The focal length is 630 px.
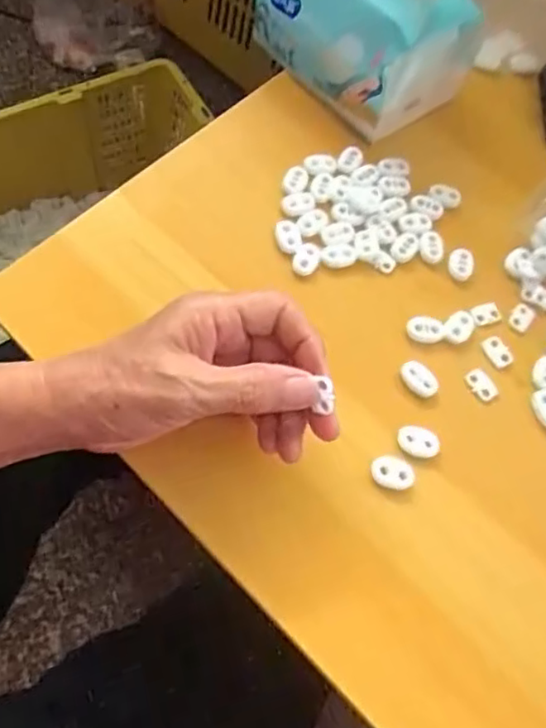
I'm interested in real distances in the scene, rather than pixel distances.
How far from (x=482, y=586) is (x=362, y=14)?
13.39 inches

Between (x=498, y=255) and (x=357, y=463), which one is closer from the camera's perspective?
(x=357, y=463)

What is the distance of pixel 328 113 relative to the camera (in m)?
0.428

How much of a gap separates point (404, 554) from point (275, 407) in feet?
0.372

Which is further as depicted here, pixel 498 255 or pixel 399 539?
pixel 498 255

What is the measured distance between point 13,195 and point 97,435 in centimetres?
67.2

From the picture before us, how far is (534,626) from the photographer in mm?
346

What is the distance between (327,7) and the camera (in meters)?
0.398

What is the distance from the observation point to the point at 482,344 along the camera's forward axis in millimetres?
396

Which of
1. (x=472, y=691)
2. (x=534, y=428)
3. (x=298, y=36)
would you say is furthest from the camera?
(x=298, y=36)

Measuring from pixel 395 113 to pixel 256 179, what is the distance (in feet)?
0.365

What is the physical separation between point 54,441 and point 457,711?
0.752 feet

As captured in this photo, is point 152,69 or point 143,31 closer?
point 152,69

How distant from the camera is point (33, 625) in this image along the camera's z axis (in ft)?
2.522

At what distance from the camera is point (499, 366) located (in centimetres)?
39.5

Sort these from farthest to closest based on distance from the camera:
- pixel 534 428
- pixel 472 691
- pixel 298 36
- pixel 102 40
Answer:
pixel 102 40 → pixel 298 36 → pixel 534 428 → pixel 472 691

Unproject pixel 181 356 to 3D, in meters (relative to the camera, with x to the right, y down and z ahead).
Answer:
(-0.042, -0.004, 0.287)

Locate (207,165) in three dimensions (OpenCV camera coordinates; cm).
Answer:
(-4.1, -12.6, 38.3)

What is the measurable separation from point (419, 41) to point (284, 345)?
22.5 cm

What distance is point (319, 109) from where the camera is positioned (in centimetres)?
42.8

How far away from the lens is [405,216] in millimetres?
415

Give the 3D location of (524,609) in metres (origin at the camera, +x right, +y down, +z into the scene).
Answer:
(0.125, 0.121, 0.348)

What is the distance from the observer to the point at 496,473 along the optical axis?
0.371 m
